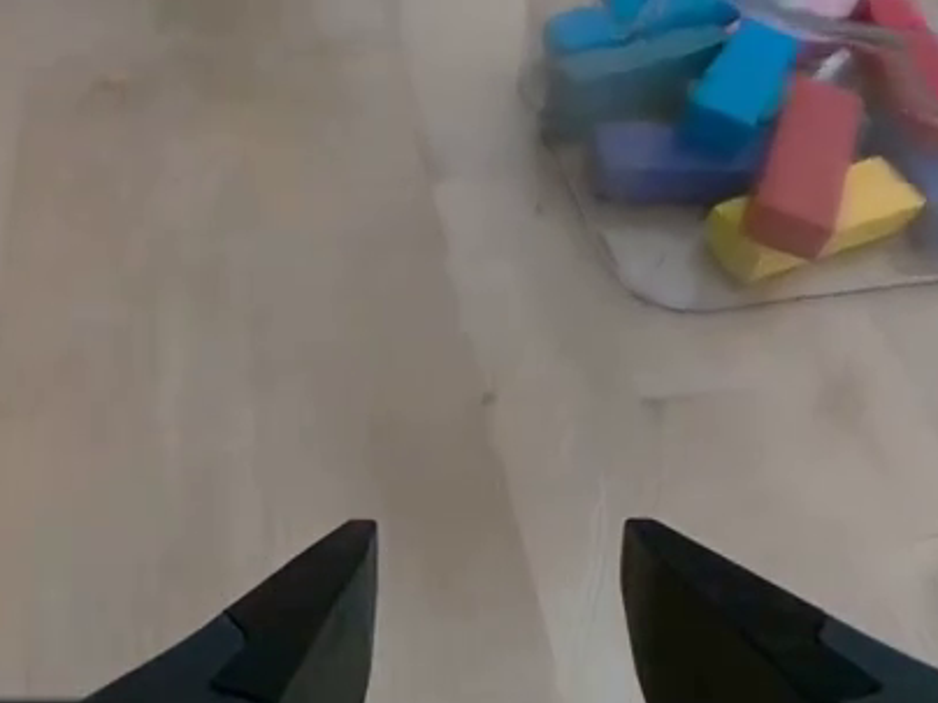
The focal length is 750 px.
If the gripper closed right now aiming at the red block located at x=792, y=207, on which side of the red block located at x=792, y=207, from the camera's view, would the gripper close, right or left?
Left.
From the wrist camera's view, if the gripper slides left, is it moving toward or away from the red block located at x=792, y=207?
Away from.
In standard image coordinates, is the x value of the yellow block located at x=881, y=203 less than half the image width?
No.
